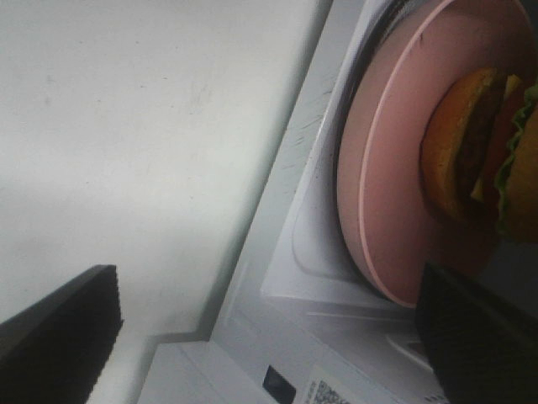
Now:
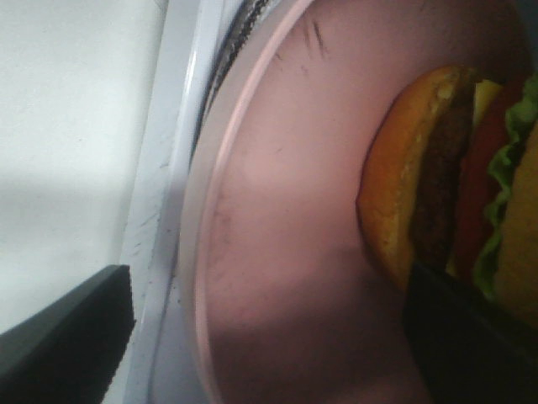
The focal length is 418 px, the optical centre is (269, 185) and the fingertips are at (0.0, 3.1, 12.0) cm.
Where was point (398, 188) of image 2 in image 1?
[454, 131]
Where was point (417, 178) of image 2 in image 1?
[465, 127]
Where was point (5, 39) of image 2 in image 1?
out of view
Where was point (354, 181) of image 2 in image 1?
[421, 130]
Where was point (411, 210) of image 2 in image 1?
[459, 147]
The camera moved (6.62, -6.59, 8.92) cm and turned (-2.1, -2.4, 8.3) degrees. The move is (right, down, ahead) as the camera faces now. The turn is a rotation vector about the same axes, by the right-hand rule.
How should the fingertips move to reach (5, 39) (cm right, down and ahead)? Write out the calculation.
In image 1: out of view, so can't triangulate
Depth: about 15.1 cm
Right of the camera: about -9.4 cm
Down from the camera: about -5.2 cm
From the fingertips = (right, down, depth) - fingertips = (-9.4, -5.2, 15.1) - (0.0, 3.1, 12.0) = (-9.4, -8.3, 3.1) cm
Is that point where the fingertips would close? no
